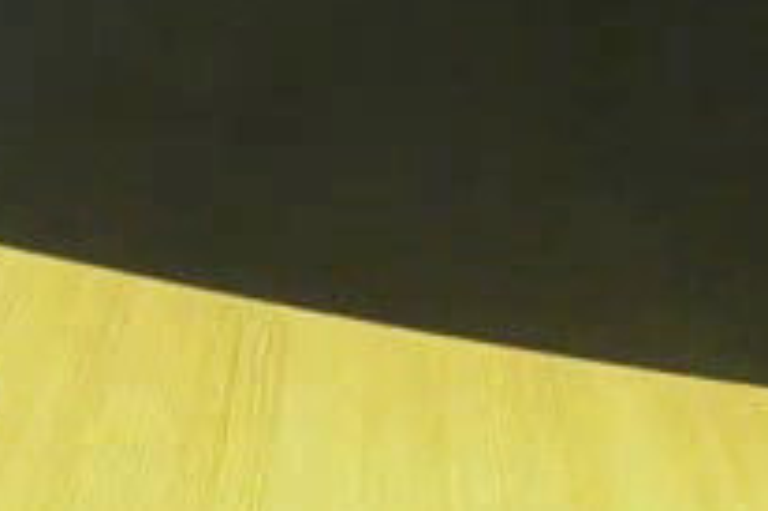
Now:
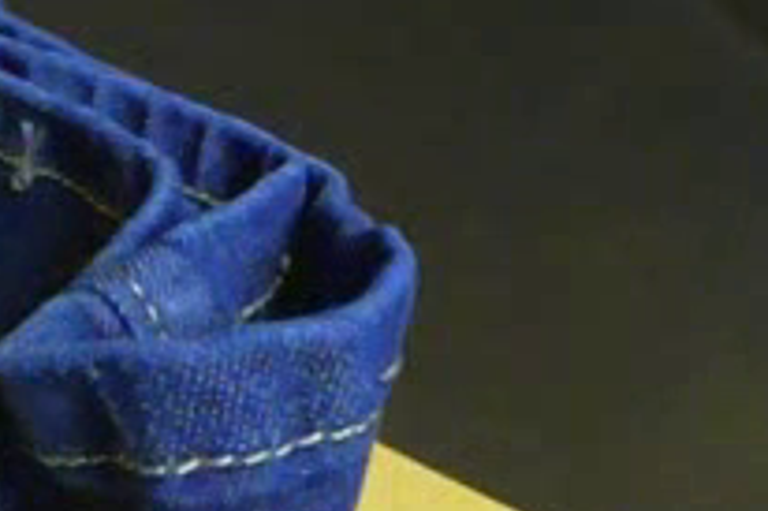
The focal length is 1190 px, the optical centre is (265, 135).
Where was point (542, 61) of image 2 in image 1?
out of view
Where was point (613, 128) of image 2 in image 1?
[724, 17]
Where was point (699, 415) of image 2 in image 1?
out of view
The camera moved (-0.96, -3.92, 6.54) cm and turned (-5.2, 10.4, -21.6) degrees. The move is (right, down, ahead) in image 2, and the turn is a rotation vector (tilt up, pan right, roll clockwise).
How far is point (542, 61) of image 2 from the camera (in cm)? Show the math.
Same point in image 1: out of view, so can't triangulate
Estimated depth ≈ 44.0 cm
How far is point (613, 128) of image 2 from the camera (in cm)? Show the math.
Same point in image 1: (724, 17)
Lens distortion: too large to triangulate
Estimated depth ≈ 45.2 cm
